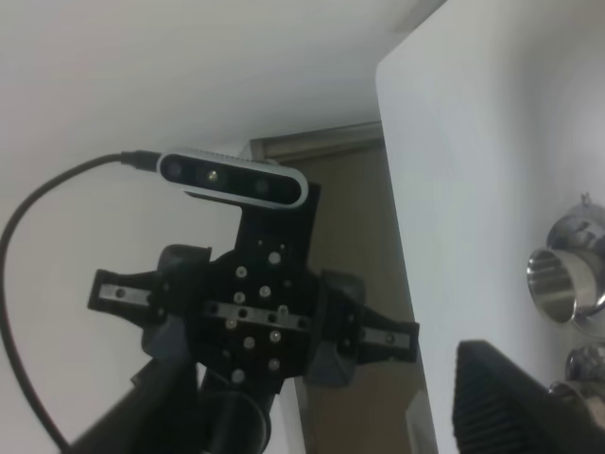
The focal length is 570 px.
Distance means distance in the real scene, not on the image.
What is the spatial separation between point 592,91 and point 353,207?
58.0cm

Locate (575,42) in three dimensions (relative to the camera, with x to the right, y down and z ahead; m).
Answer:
(0.190, -0.131, 0.410)

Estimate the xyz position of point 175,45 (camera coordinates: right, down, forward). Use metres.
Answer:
(-0.129, -0.182, 0.578)

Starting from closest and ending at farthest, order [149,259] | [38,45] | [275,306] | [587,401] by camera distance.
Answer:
[275,306] → [587,401] → [38,45] → [149,259]

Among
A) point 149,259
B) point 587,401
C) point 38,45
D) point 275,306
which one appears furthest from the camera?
point 149,259

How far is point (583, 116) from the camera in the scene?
1.358ft

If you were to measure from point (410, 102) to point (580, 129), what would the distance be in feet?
0.902

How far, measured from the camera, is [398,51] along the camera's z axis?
682mm

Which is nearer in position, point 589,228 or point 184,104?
point 589,228

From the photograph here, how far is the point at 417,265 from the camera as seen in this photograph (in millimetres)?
721

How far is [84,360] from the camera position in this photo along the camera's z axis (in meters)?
0.921

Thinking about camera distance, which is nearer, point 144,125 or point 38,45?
point 38,45

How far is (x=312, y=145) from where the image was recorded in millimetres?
957

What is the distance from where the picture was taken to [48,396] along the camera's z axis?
0.908 m

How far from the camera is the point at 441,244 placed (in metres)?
0.643

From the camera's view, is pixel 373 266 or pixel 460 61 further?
pixel 373 266

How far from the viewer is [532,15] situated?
1.478 feet

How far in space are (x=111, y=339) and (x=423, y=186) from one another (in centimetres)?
56.7

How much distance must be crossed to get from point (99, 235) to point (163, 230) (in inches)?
3.87

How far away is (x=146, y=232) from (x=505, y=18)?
0.656 meters

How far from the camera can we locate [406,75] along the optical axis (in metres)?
0.672

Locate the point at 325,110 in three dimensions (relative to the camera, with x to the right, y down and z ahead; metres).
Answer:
(0.031, -0.179, 0.876)

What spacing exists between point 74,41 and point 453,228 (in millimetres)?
414
